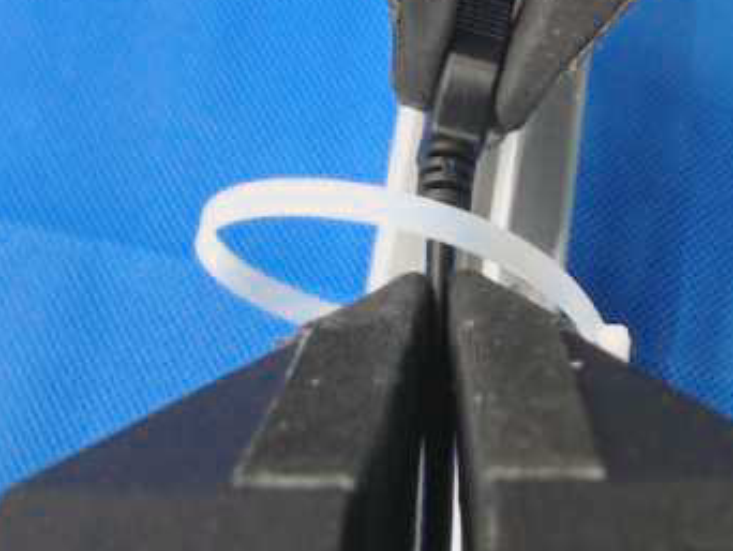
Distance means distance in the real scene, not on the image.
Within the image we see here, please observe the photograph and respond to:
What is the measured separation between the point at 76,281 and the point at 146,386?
23mm

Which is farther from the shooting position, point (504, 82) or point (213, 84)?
point (213, 84)

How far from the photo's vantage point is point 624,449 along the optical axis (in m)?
0.092

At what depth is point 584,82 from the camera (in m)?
0.246

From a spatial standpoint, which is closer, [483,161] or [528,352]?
[528,352]

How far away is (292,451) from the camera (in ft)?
0.308

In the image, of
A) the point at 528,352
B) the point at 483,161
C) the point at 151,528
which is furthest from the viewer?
the point at 483,161

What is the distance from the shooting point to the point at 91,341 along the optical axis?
23.9cm

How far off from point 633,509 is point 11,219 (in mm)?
185

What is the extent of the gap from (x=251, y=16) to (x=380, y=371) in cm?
16.2

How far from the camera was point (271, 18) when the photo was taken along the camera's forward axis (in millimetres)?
266

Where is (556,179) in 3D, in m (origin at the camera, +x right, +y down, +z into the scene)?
(0.032, -0.016, 0.235)

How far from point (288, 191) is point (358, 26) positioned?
11.1 cm

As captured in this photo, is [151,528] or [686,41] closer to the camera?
[151,528]

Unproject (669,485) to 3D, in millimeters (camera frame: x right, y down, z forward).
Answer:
(18, 13, 84)

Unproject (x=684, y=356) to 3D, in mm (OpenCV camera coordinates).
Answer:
(55, 14, 238)

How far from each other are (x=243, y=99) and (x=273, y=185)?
0.100 metres

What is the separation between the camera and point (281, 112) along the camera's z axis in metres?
0.257

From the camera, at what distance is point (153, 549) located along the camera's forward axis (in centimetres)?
7.9

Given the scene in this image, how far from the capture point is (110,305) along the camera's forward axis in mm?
242

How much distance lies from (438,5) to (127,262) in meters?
0.108

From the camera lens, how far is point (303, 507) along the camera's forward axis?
0.082 metres

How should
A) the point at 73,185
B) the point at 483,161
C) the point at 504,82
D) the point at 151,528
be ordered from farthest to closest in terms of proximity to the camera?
1. the point at 73,185
2. the point at 483,161
3. the point at 504,82
4. the point at 151,528
